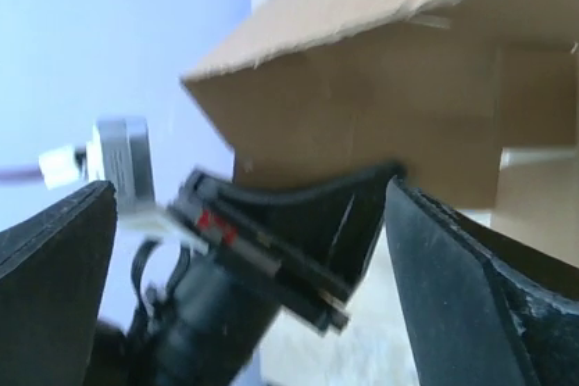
how far is the hand from the box located at (x=561, y=36) at the finger tips
Measure in inches.
=> 8.3
